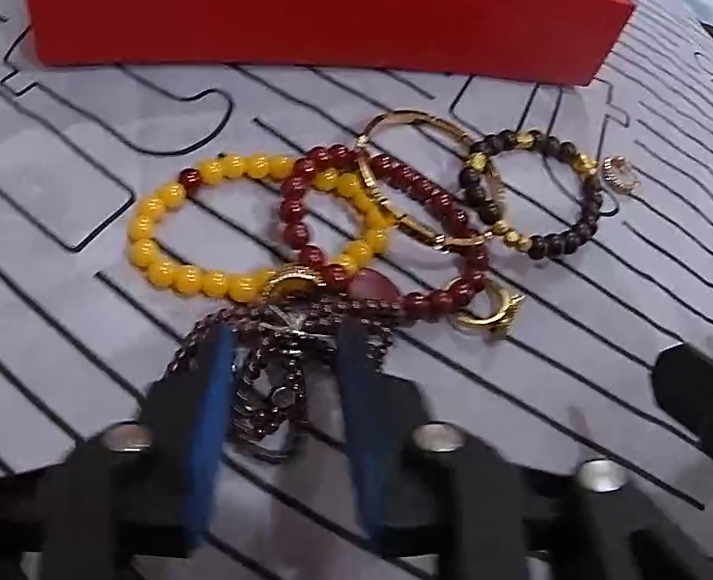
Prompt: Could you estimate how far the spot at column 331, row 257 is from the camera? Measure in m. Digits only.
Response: 0.155

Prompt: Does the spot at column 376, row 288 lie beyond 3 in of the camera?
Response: yes

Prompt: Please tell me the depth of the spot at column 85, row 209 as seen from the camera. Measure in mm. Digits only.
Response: 141

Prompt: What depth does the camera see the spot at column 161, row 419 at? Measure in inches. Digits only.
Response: 3.3

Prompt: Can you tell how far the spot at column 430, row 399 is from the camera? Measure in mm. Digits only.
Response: 144

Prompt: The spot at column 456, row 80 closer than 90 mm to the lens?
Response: no

